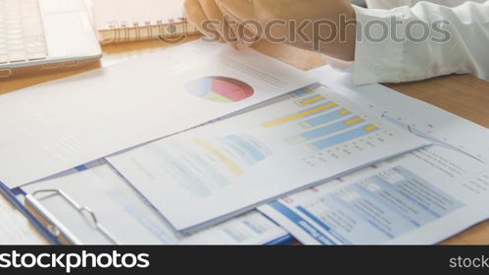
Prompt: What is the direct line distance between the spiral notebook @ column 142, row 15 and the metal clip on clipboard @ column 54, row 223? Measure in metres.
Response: About 0.48 m, straight-line.

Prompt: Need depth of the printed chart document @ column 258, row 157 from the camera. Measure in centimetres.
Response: Close to 103 cm.

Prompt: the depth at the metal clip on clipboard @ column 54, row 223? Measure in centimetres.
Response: Estimated at 94 cm.

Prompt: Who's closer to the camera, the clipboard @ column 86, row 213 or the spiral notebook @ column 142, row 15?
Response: Looks like the clipboard.

